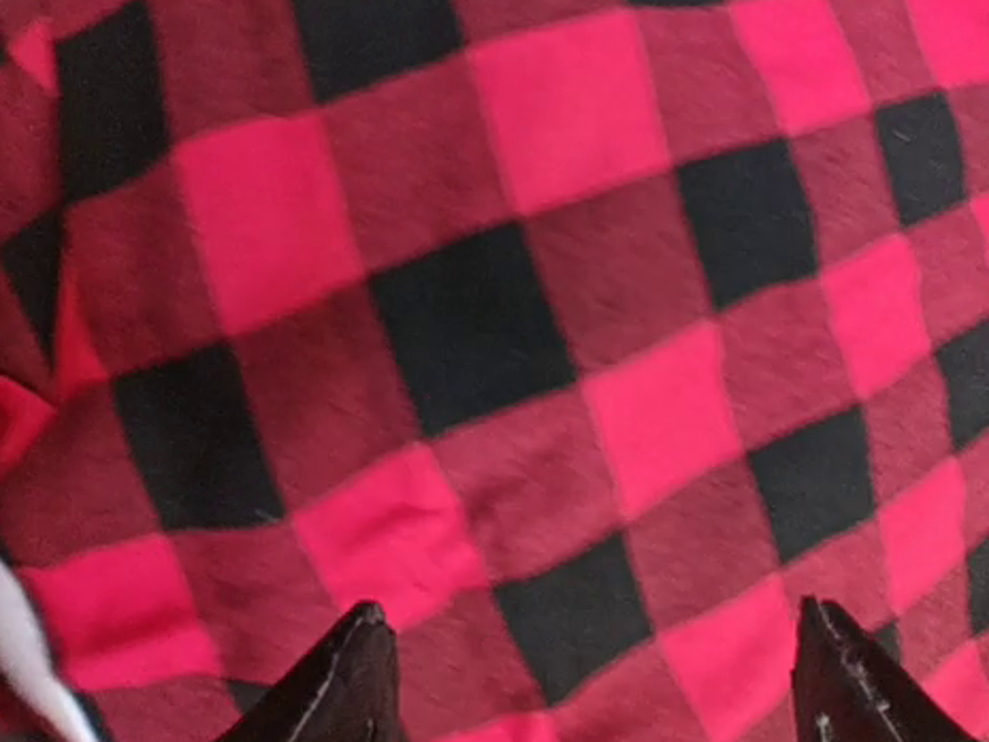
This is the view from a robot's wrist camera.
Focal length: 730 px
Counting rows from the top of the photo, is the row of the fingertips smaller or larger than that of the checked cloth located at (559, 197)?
larger

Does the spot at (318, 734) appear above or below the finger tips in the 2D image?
below

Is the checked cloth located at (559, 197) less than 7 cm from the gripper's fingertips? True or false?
false

